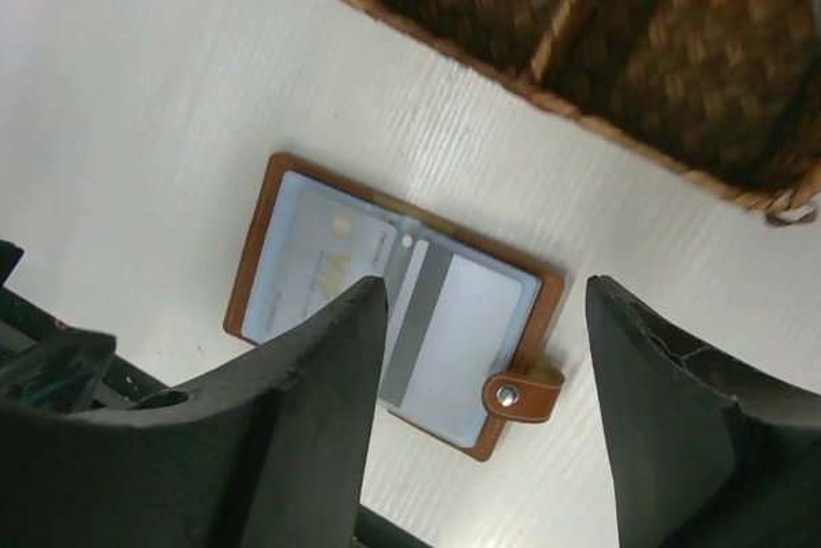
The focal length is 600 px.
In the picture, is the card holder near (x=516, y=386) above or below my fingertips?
below
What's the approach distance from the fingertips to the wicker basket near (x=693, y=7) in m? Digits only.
0.142
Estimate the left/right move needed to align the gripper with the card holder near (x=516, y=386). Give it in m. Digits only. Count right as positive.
0.013
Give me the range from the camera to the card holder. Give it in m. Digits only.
0.268
